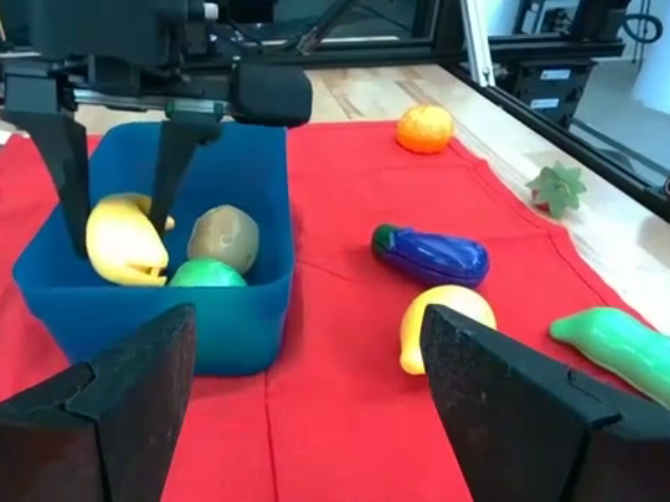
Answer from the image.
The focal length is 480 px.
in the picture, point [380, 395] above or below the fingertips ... Below.
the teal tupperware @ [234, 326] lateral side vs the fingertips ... Left.
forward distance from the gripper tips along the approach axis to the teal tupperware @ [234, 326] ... 4 in.
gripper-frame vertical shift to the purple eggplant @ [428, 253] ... 2 in down.
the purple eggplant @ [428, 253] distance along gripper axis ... 7 in.
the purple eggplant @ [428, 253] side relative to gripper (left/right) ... Right.
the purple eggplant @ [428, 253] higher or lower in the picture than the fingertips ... Higher.
